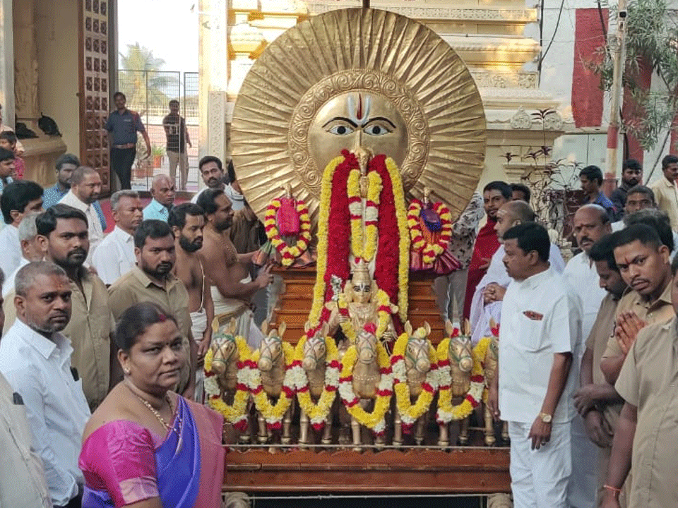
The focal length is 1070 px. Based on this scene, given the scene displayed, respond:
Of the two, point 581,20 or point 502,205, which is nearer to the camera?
point 502,205

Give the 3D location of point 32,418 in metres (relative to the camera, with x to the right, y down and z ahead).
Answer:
(-1.04, 0.56, 3.64)

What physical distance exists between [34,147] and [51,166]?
1.15 meters

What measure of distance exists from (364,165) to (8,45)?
6.61 meters

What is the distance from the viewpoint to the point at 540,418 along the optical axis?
4592mm

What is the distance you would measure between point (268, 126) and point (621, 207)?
3.94m

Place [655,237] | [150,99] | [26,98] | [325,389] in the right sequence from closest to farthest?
[655,237], [325,389], [26,98], [150,99]

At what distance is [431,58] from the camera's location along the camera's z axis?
271 inches

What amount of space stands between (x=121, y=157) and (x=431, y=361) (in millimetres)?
10373

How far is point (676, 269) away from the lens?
11.0ft

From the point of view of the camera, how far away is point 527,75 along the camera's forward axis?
34.6 feet

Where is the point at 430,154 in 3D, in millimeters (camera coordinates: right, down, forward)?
(593, -648, 6918)

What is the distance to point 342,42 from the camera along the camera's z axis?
22.2 ft

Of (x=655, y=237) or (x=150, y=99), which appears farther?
(x=150, y=99)

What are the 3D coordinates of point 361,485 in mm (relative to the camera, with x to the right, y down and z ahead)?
(107, 1114, 5124)

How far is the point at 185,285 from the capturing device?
5971mm

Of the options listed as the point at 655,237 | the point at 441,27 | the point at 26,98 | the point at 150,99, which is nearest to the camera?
the point at 655,237

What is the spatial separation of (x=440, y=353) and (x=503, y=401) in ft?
2.02

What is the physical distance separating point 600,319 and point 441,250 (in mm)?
2053

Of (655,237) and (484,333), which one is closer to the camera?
(655,237)

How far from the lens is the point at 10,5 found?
1184 cm

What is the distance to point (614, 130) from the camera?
11169 millimetres

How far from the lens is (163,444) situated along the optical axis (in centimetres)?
295
